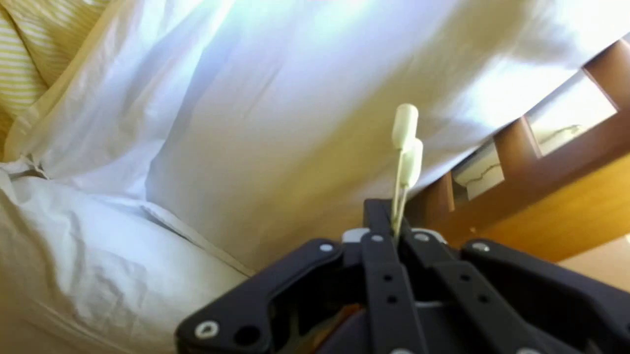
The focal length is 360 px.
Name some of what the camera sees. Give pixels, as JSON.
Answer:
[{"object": "white cord", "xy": [396, 187]}]

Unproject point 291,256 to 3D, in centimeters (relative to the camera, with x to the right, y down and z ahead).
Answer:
(-0.8, 2.5, 11.7)

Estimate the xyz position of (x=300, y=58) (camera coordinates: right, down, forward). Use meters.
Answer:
(-0.015, -0.116, 0.347)

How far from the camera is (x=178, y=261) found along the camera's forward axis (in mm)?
525

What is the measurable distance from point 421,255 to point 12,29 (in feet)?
1.52

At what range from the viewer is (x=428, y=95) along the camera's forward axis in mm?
342

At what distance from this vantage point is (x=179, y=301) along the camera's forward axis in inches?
20.27

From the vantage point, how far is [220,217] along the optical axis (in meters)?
0.53

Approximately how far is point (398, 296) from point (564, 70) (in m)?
0.33

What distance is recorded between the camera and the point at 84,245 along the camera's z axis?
0.46 m

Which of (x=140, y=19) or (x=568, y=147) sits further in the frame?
(x=140, y=19)

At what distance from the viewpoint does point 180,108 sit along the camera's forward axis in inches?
16.74

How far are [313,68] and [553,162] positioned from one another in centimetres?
22.0

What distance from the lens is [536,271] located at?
4.23 inches

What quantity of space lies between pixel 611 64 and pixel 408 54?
0.16m

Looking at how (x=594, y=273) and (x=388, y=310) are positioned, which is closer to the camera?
(x=388, y=310)

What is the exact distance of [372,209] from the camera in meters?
0.15

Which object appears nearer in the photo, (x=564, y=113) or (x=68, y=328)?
(x=564, y=113)
